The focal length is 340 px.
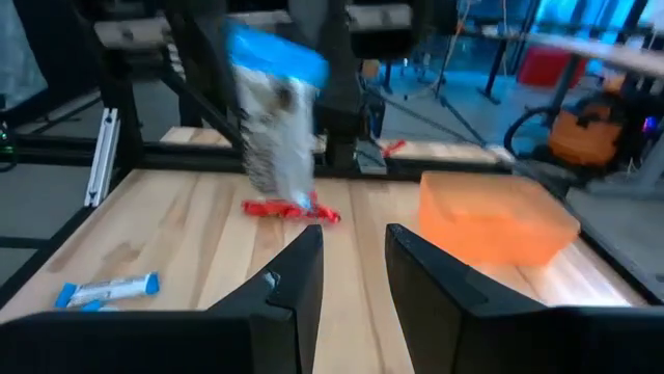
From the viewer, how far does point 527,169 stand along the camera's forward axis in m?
0.641

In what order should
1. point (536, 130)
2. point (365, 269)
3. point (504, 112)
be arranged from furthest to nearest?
point (504, 112) → point (536, 130) → point (365, 269)

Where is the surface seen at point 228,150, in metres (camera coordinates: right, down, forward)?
(-0.188, -0.063, 0.627)

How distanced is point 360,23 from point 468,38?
445.9cm

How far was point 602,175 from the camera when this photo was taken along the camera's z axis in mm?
2552

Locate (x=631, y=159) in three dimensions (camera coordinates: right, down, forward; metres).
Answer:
(2.297, -0.187, 2.551)

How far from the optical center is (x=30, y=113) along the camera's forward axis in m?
2.508

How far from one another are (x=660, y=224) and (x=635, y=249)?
1.480 feet

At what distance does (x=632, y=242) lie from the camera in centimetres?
189.5

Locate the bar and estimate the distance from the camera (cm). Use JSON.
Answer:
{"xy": [272, 114], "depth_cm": 12.4}

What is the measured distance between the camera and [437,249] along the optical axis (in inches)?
3.48

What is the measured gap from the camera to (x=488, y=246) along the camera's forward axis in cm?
43.1

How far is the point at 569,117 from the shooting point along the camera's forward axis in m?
2.557

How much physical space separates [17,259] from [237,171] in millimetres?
305

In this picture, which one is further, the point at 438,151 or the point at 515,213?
the point at 438,151

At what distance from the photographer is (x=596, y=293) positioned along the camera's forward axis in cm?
41.9

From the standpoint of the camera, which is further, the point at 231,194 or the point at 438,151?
the point at 438,151

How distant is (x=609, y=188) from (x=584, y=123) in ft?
1.641
